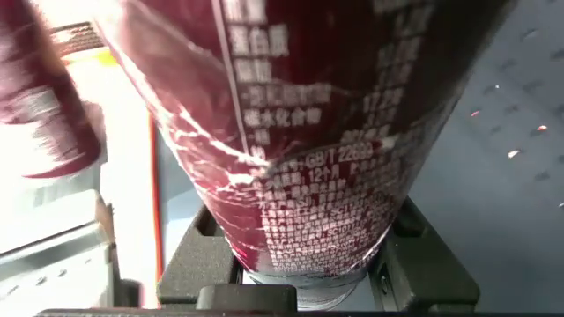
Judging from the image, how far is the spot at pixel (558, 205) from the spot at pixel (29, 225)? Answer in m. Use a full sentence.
The distance from the spot at pixel (558, 205) to the spot at pixel (29, 225) is 0.567 m.
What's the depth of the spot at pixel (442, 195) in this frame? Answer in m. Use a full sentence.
The spot at pixel (442, 195) sits 0.247 m from the camera.
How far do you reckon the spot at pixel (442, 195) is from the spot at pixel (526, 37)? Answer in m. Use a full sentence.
The estimated distance from the spot at pixel (526, 37) to the spot at pixel (442, 195) is 0.136 m.
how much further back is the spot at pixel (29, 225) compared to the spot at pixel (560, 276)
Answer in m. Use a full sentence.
The additional distance from the camera to the spot at pixel (29, 225), beyond the spot at pixel (560, 276), is 0.175 m.
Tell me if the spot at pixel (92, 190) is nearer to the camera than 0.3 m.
no
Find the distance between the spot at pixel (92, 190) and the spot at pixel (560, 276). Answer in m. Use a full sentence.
Measured in 3D, the distance from the spot at pixel (92, 190) to the spot at pixel (560, 276) is 0.504 m.
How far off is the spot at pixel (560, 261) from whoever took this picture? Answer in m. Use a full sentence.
The photo places the spot at pixel (560, 261) at a depth of 0.210 m.
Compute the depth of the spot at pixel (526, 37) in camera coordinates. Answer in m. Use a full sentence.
The camera is separated from the spot at pixel (526, 37) by 0.218 m.
